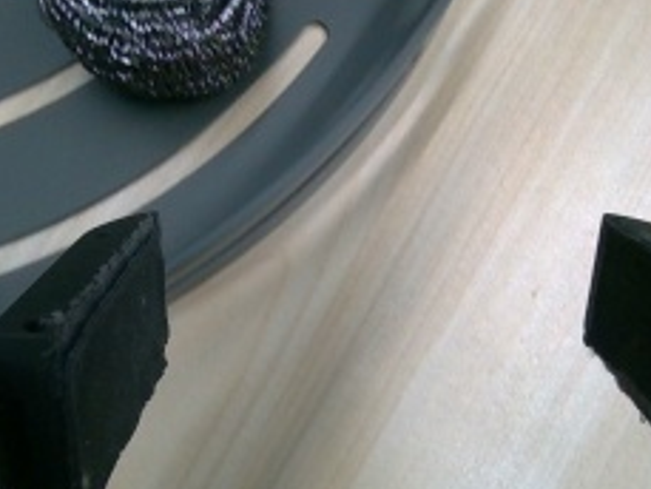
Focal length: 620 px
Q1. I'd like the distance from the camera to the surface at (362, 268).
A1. About 17.4 cm.

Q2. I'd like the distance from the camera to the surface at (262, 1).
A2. About 15.3 cm.

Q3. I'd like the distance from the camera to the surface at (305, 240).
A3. About 17.4 cm.

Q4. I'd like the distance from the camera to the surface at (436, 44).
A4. About 18.6 cm.

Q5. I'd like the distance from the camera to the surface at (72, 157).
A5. About 17.3 cm.

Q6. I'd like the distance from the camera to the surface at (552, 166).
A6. About 18.3 cm.

